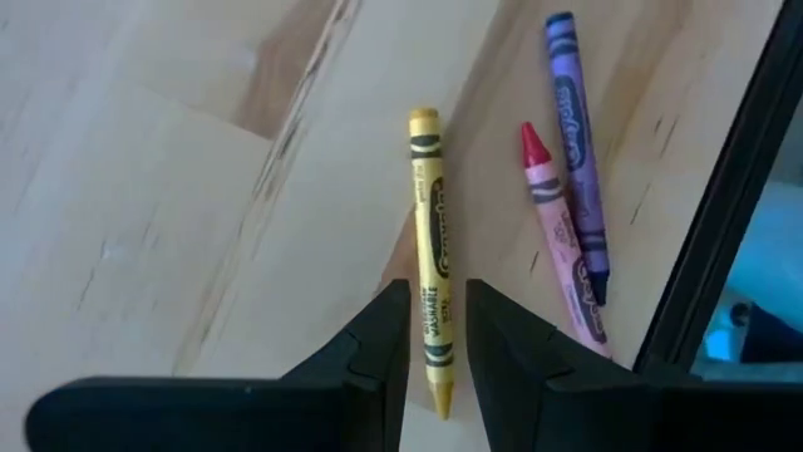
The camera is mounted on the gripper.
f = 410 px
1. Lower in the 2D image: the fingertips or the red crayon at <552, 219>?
In the 2D image, the fingertips appear lower than the red crayon at <552, 219>.
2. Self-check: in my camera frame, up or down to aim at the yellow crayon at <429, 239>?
It has to go up to point at the yellow crayon at <429, 239>.
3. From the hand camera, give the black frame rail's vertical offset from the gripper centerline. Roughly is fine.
1 cm up in the wrist view.
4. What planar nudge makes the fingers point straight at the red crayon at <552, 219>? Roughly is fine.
Move 4 cm right and 2 cm up.
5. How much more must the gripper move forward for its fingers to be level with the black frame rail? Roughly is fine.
4 cm in the pointing direction.
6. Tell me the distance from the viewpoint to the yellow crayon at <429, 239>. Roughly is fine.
11 cm, roughly.
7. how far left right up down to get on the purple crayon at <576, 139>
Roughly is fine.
About 4 cm right and 4 cm up.
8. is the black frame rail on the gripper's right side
Yep
